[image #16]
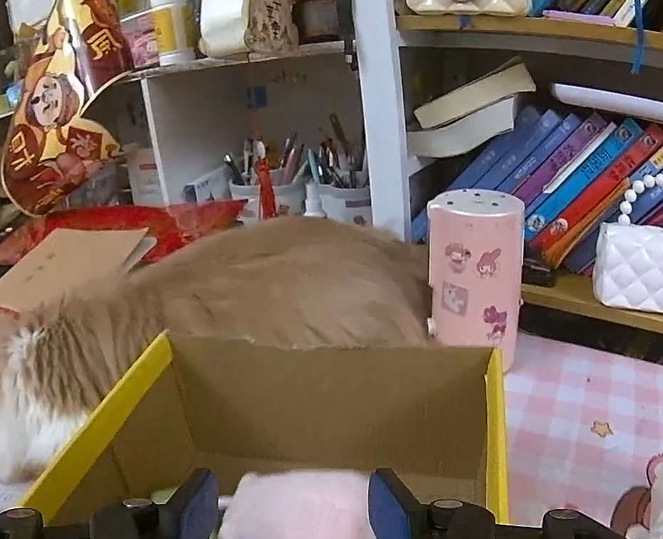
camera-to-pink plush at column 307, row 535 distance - 0.261 m.
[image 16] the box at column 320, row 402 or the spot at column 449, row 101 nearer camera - The box at column 320, row 402.
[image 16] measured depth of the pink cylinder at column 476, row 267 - 0.445 m.
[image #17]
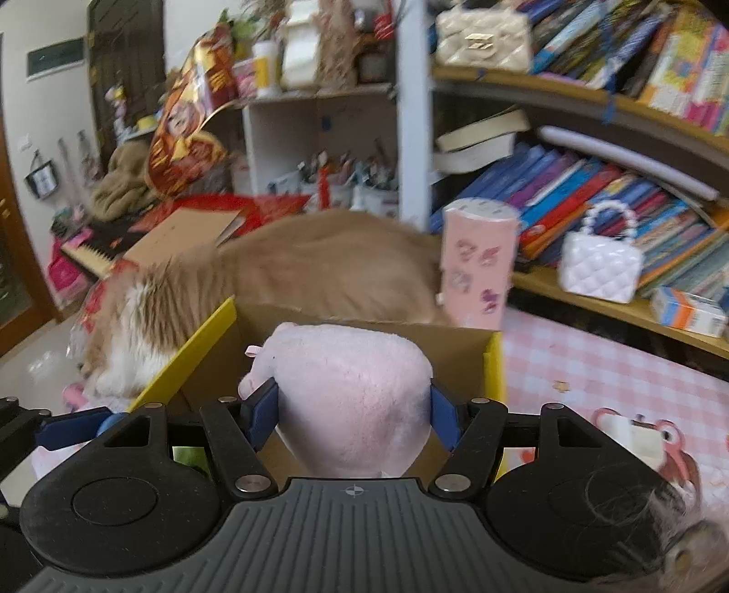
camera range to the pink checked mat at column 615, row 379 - 0.330 m.
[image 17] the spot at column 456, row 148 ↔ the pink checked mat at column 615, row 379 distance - 0.392 m.
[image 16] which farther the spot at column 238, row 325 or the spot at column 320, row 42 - The spot at column 320, row 42.
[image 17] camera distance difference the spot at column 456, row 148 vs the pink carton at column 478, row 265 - 0.098 m.
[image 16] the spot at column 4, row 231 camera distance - 0.931 m.
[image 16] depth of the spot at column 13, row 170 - 0.806 m.
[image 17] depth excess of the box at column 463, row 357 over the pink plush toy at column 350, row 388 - 0.141 m.
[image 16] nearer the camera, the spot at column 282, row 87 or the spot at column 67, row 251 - The spot at column 67, row 251.
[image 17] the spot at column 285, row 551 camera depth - 0.040 m.
